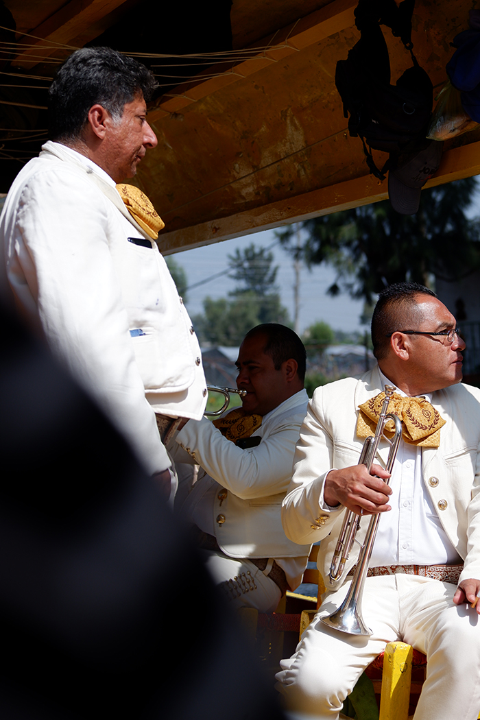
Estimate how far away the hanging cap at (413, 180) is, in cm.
298.4
